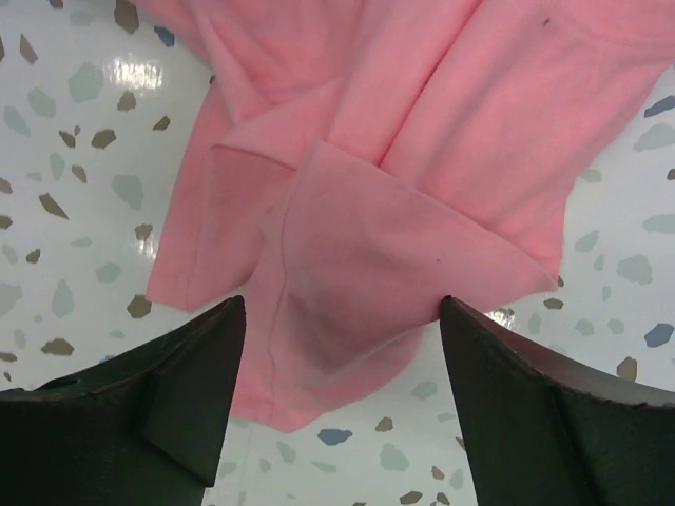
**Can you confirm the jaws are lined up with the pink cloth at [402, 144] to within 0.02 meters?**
no

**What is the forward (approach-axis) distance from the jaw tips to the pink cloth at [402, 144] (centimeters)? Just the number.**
4.2

